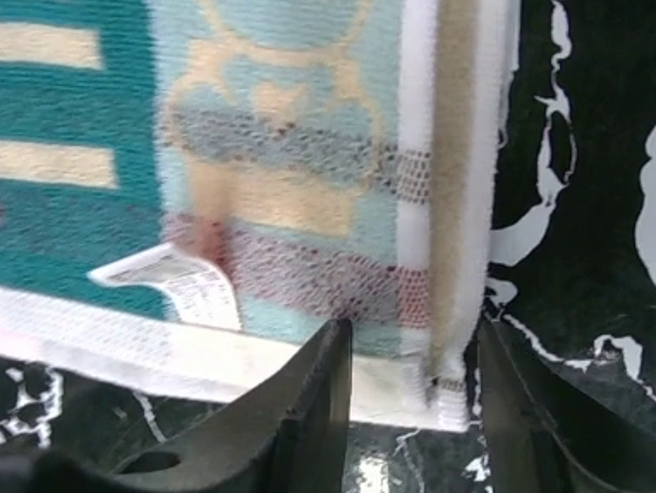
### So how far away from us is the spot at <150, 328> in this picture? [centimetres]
17.9 cm

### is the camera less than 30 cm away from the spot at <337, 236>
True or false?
True

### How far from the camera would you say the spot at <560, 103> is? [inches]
5.1 in

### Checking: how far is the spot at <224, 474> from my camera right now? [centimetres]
7.1 cm

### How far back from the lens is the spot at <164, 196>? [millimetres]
164 mm

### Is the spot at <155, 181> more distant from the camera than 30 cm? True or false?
False

